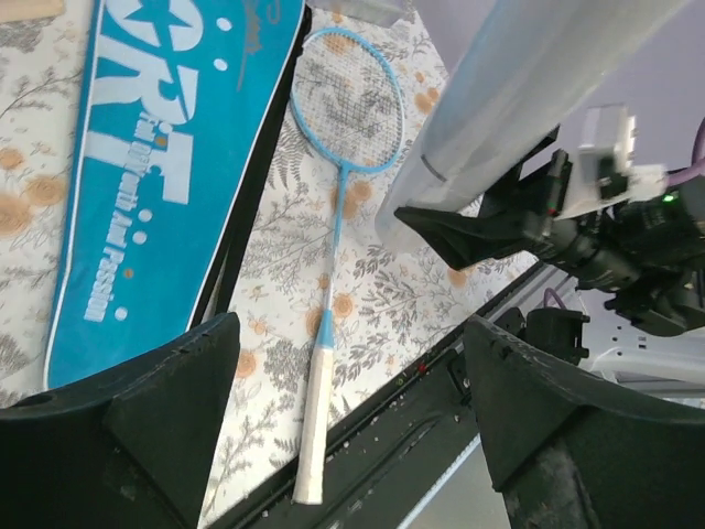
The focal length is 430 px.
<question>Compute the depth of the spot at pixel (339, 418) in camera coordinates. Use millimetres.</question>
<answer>501 millimetres.</answer>
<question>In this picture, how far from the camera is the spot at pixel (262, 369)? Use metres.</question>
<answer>0.466 metres.</answer>
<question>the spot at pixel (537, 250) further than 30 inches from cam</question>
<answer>No.</answer>
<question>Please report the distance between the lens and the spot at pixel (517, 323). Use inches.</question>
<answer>27.5 inches.</answer>
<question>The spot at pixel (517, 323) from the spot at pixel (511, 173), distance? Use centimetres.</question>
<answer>38.9 centimetres.</answer>
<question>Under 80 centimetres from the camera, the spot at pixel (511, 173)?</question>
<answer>Yes.</answer>
